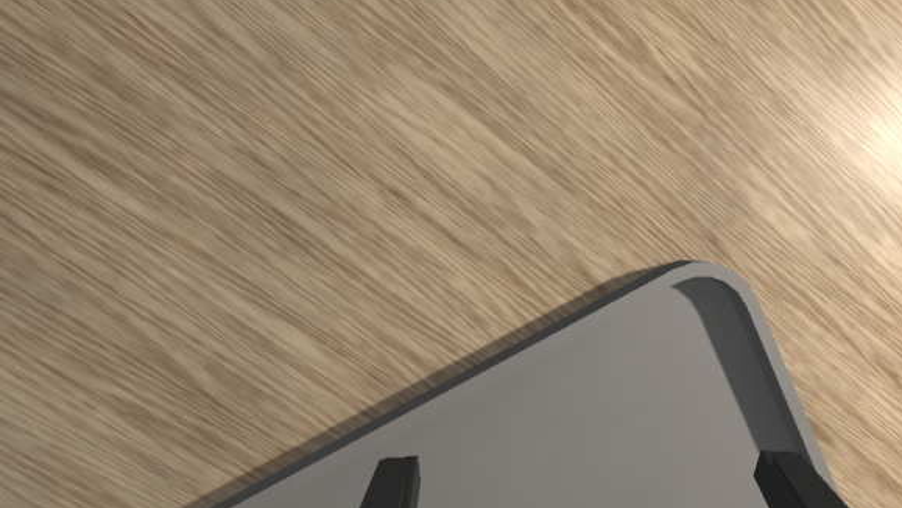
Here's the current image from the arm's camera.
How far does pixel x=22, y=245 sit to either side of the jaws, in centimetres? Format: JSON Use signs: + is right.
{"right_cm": -20.8}
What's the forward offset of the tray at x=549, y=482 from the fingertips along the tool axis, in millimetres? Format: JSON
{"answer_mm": 92}
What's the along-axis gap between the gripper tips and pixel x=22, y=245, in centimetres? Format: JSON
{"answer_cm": 10.9}
